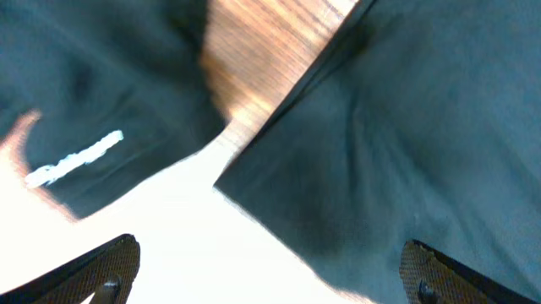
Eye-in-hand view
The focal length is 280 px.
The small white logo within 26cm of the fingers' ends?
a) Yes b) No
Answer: a)
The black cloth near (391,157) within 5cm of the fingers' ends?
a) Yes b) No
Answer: b)
